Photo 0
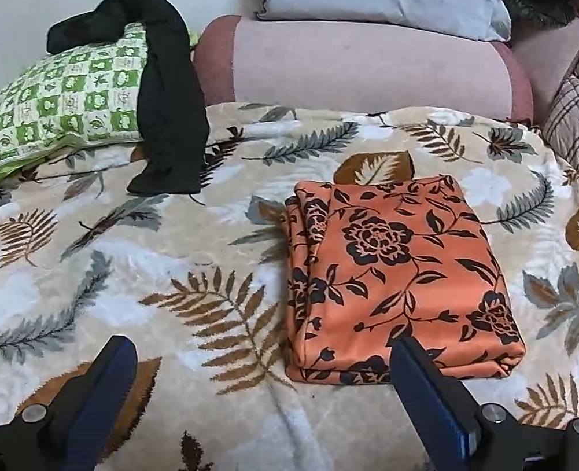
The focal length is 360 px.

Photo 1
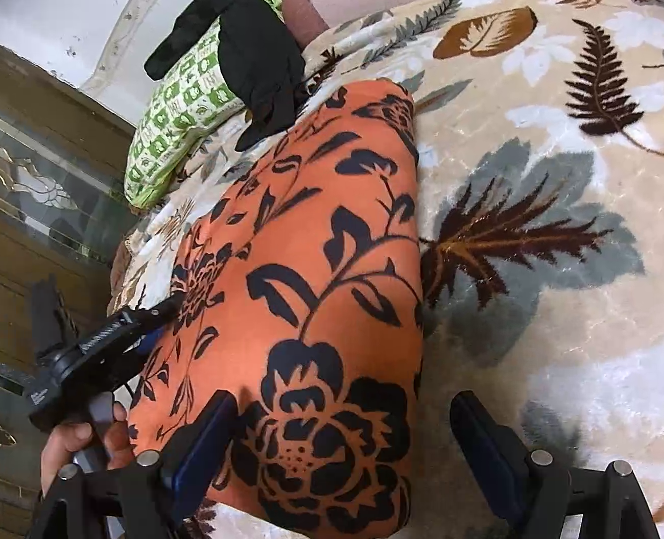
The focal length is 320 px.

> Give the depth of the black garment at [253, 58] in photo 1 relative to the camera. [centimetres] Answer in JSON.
{"result_cm": 42.8}
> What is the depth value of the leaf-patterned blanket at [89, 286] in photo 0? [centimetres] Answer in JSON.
{"result_cm": 33.9}
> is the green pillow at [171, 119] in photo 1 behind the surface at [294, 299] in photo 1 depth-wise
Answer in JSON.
{"result": true}
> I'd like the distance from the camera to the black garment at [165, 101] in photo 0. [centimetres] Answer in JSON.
{"result_cm": 54.3}
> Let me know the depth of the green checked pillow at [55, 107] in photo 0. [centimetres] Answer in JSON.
{"result_cm": 48.8}
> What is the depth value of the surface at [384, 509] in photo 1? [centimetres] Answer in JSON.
{"result_cm": 8.7}
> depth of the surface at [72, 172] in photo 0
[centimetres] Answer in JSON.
{"result_cm": 55.1}
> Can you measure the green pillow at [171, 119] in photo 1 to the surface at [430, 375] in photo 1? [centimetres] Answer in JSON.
{"result_cm": 62.5}
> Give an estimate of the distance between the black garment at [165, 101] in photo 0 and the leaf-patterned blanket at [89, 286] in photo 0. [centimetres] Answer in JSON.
{"result_cm": 34.9}
